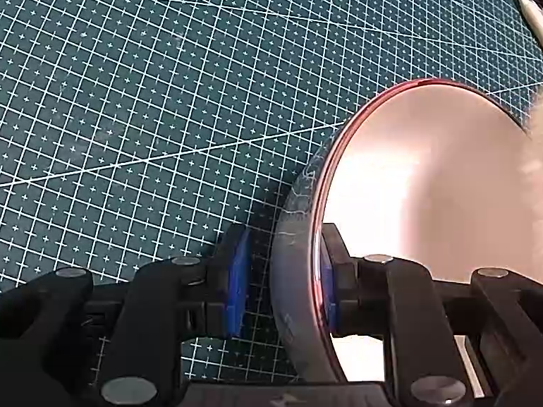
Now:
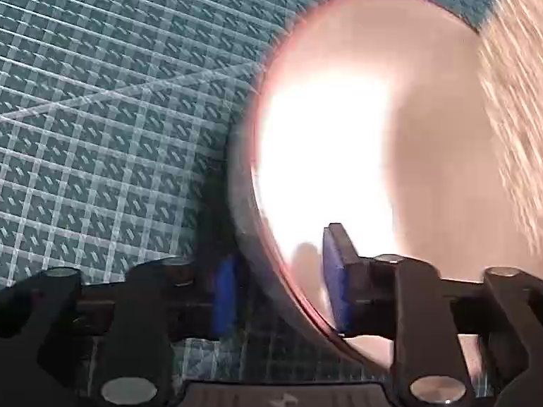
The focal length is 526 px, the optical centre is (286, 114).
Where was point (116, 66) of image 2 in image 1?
[148, 131]
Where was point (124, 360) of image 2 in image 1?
on the gripper
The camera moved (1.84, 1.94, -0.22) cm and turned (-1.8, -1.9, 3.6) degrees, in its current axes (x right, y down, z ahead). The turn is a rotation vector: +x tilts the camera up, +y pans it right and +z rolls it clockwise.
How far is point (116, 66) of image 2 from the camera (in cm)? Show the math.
Same point in image 1: (148, 131)
Lens distortion: too large to triangulate
Depth ≈ 17.5 cm
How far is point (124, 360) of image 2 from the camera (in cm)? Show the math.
Same point in image 1: it moves with the camera, so can't triangulate
Depth ≈ 6.5 cm
